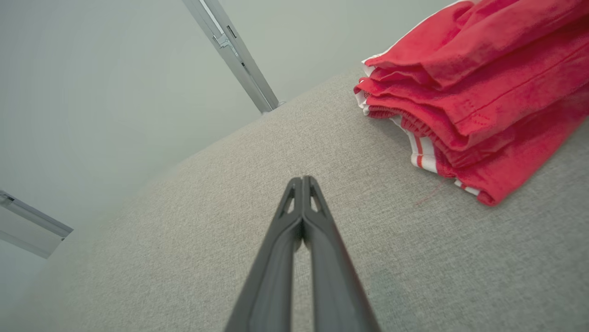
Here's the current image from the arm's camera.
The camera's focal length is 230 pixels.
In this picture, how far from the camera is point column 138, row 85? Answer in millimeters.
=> 619 mm
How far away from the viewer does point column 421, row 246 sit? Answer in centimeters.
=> 14.7 cm
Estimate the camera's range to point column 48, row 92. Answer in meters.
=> 0.593 m
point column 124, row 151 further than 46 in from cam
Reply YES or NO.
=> NO
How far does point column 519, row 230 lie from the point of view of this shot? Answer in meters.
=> 0.129 m
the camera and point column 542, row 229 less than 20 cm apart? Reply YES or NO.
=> YES
